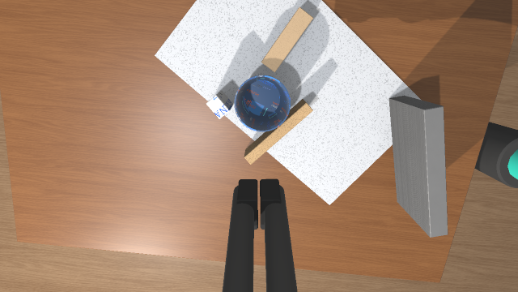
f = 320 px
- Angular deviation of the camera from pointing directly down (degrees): 16
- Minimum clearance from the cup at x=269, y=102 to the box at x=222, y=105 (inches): 0.3
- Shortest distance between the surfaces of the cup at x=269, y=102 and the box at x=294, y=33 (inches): 0.3
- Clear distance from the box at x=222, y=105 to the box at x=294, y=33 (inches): 3.0
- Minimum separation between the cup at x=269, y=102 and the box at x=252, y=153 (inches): 0.2
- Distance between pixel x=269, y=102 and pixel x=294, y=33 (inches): 4.5
